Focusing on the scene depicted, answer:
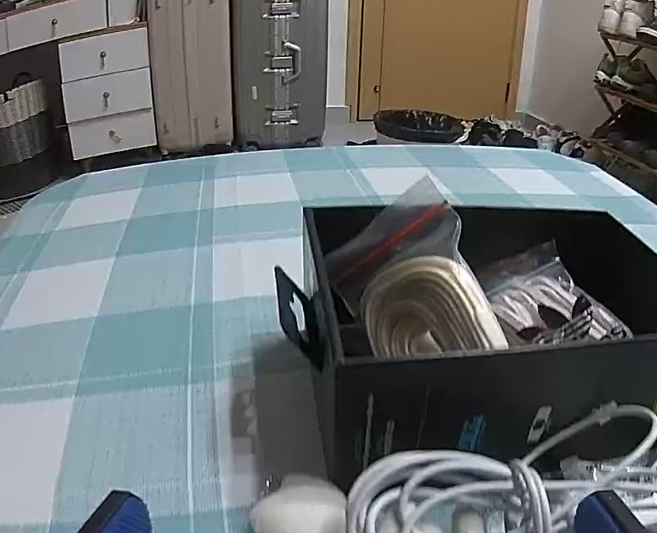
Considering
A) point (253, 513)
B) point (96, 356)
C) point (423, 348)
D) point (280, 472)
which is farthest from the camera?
point (96, 356)

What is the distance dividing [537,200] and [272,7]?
152.3 centimetres

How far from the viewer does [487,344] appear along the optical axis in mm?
198

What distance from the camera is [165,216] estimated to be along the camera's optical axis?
0.423 metres

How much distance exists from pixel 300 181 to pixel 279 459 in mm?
335

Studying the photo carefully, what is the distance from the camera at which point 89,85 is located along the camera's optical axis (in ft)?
5.460

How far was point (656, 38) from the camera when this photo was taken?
125.8 centimetres

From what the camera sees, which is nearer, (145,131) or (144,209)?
(144,209)

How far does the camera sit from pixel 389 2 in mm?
2186

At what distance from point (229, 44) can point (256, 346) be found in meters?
1.729

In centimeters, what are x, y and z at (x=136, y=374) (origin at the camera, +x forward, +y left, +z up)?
(24.9, 10.1, -5.3)

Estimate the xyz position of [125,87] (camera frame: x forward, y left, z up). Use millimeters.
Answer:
(1704, 750, 687)

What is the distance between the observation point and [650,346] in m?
0.161

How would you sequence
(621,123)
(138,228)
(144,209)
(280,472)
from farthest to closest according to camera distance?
(621,123) → (144,209) → (138,228) → (280,472)

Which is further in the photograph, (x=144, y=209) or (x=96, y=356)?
(x=144, y=209)

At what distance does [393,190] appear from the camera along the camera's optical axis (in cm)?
47.7

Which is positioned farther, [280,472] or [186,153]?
[186,153]

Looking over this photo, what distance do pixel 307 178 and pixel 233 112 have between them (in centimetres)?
152.1

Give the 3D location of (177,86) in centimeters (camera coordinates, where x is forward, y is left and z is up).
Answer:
(174.7, 55.7, 68.1)

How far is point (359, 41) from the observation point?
2269mm

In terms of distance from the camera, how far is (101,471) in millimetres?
193

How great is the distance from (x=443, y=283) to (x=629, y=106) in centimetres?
192.5

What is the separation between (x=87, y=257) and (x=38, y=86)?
177.9cm
